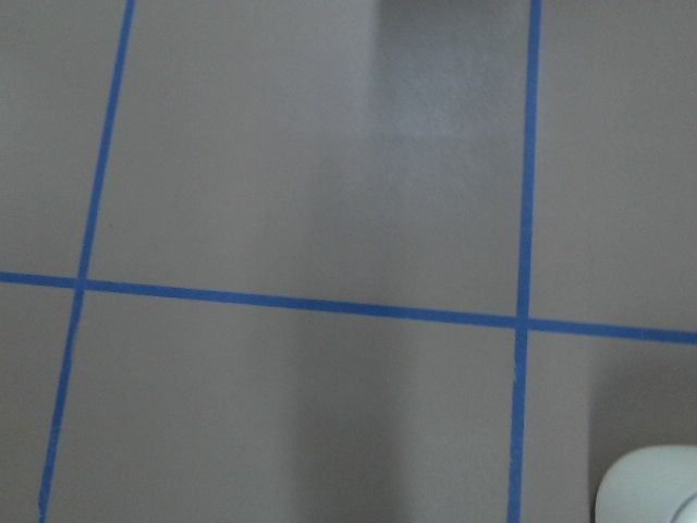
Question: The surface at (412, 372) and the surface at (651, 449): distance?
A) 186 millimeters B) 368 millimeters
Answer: A) 186 millimeters

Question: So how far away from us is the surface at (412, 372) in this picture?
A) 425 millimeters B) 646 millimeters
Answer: A) 425 millimeters

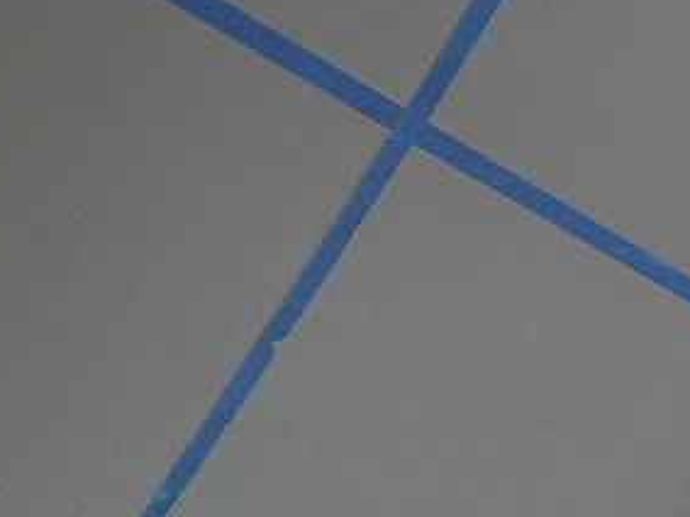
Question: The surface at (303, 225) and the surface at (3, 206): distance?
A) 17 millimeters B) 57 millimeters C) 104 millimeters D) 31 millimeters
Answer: C) 104 millimeters

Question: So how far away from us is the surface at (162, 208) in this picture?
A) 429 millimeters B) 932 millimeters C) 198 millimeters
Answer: A) 429 millimeters

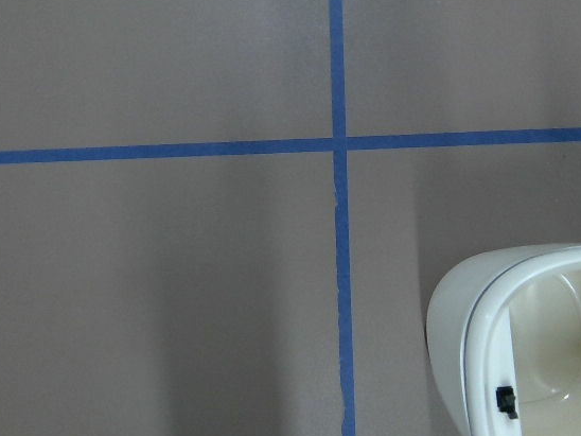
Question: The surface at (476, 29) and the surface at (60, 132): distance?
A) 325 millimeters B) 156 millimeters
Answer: A) 325 millimeters

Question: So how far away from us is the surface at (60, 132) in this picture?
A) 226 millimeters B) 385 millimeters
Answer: B) 385 millimeters

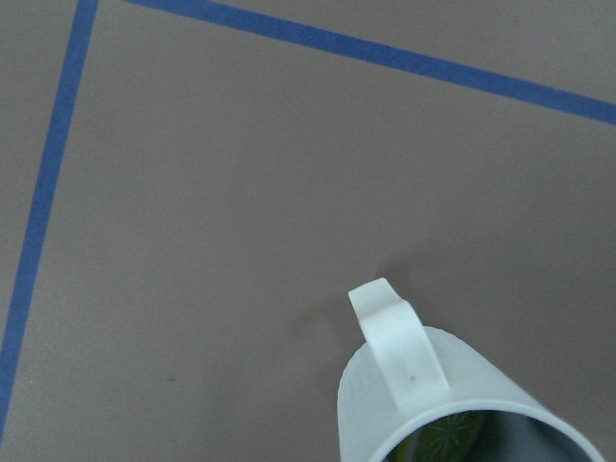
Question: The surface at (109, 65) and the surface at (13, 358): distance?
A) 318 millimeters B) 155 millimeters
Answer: B) 155 millimeters

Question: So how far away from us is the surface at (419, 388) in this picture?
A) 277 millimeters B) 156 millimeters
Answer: B) 156 millimeters

